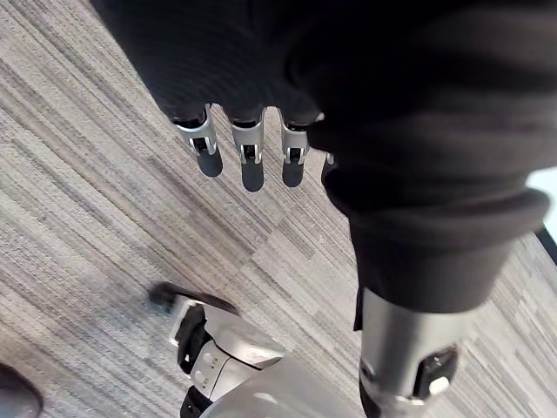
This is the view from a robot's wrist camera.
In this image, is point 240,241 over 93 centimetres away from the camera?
No

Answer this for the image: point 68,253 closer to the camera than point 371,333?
No

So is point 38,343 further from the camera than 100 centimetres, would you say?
No

